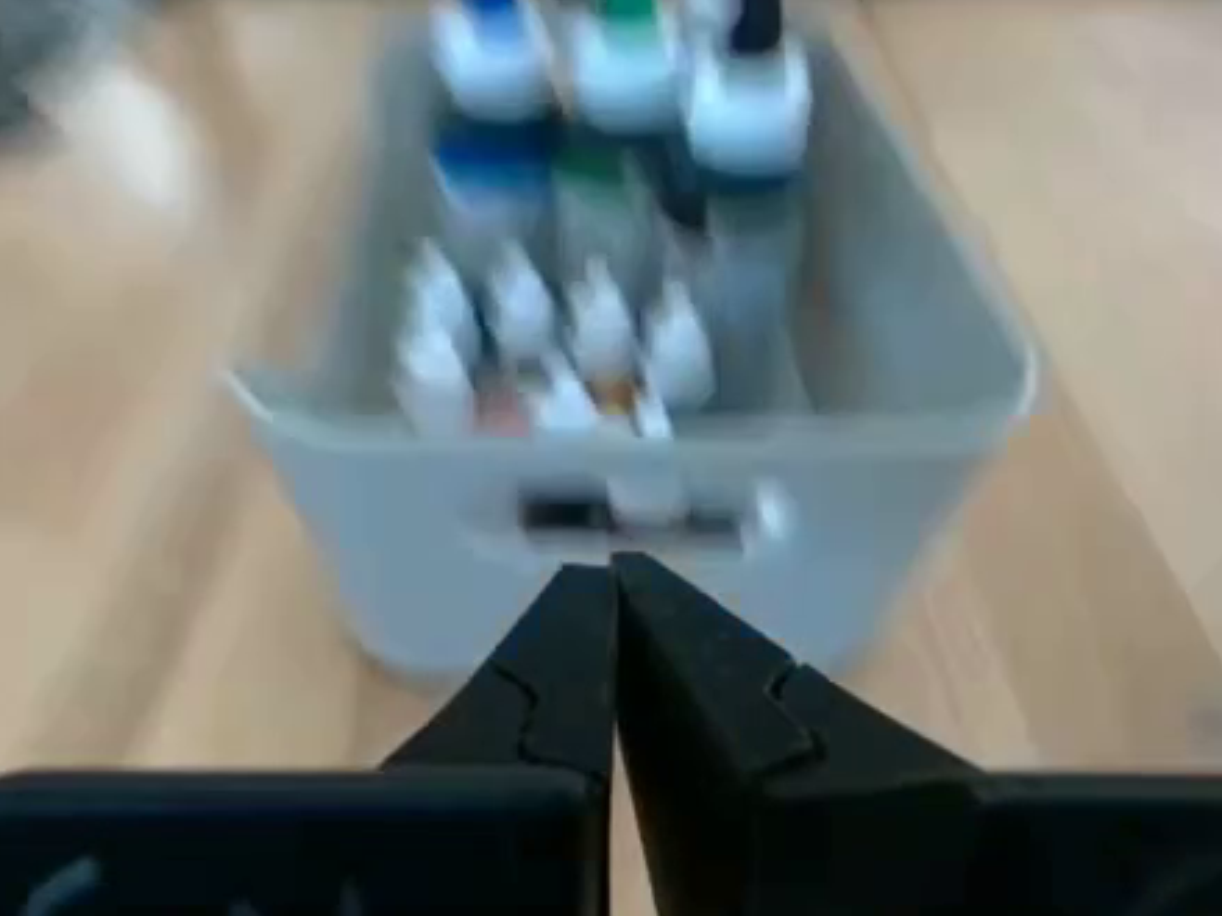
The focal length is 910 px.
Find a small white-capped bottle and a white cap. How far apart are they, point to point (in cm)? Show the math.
Small white-capped bottle: pixel (521, 304), depth ≈ 24.5 cm
White cap: pixel (675, 357), depth ≈ 23.9 cm
Offset in the image plane ≈ 4.3 cm
Depth offset = 24.5 - 23.9 = 0.6 cm
Distance = √(offset in the image plane² + depth offset²) = √(4.3² + 0.6²) = 4.3 cm
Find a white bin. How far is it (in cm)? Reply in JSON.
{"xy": [836, 469], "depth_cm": 14.6}
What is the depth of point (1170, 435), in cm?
24.8
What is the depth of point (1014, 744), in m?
0.185
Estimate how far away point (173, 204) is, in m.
0.340
